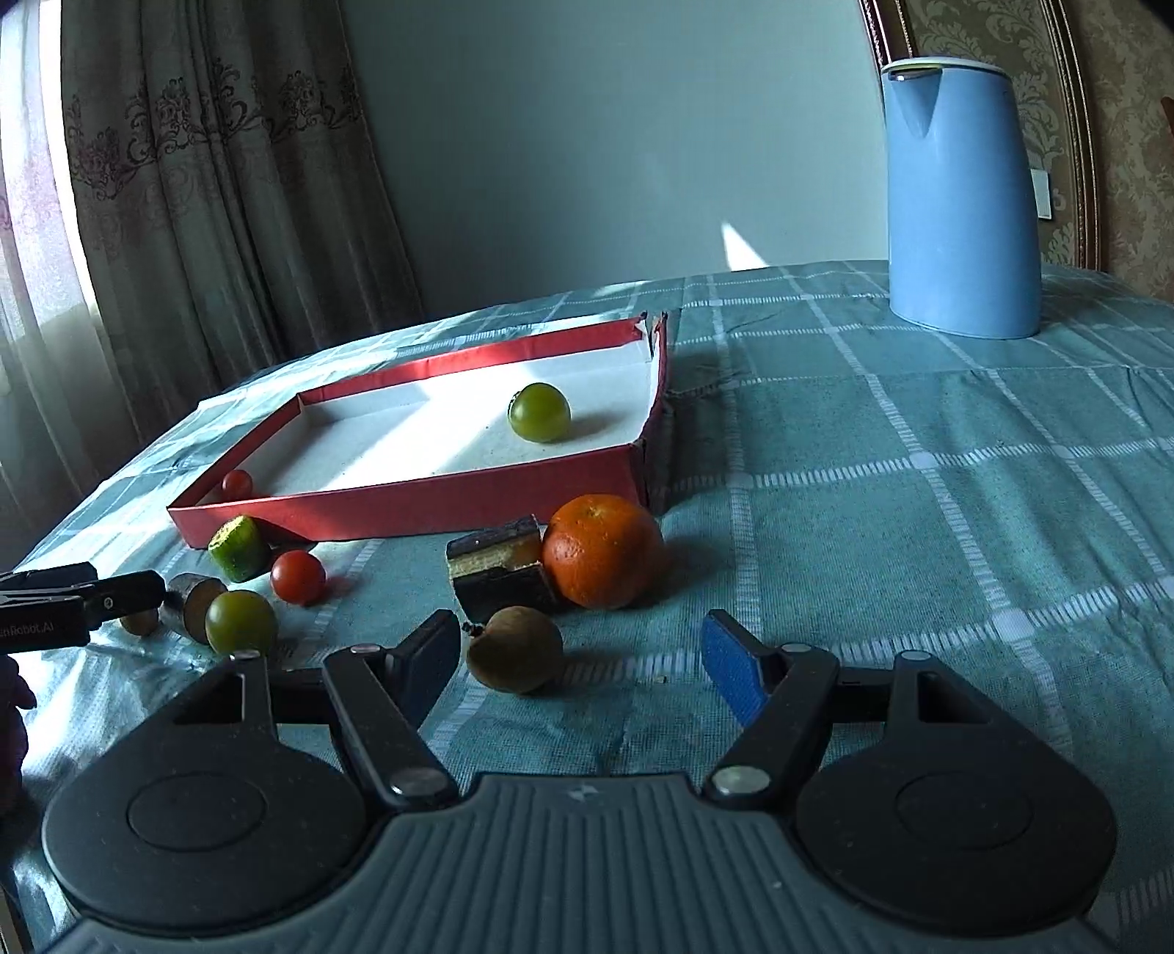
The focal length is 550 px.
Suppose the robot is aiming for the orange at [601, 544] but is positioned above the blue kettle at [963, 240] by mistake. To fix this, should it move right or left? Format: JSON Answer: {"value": "left"}
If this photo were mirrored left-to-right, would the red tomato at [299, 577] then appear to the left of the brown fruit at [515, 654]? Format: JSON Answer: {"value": "no"}
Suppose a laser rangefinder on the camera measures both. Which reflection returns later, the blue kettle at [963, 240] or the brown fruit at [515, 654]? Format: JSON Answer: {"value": "the blue kettle"}
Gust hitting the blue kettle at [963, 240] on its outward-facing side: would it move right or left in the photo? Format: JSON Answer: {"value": "left"}
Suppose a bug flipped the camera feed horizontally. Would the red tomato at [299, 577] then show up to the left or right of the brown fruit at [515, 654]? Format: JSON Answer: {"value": "right"}
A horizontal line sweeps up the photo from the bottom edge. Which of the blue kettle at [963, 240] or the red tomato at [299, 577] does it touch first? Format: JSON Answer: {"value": "the red tomato"}
